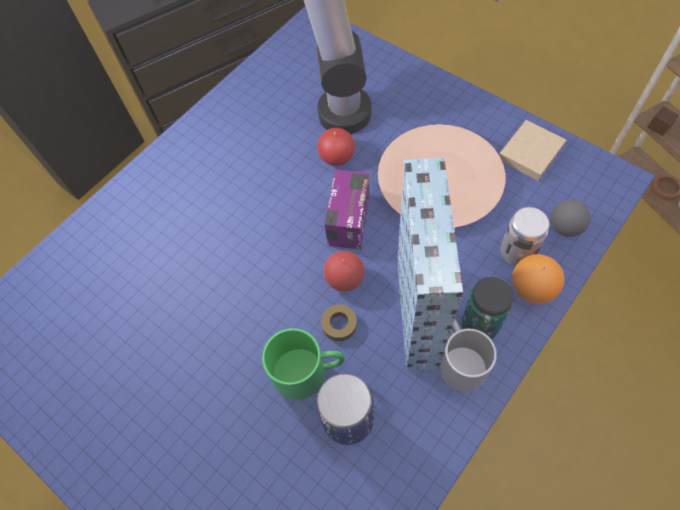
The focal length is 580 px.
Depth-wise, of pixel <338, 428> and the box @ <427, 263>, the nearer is the box @ <427, 263>.
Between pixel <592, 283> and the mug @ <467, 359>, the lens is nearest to the mug @ <467, 359>.
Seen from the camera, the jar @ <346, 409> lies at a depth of 32.2 in.
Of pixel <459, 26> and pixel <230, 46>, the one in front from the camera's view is pixel <230, 46>.
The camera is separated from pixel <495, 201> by 42.5 in.
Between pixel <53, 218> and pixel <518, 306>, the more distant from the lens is pixel <53, 218>.
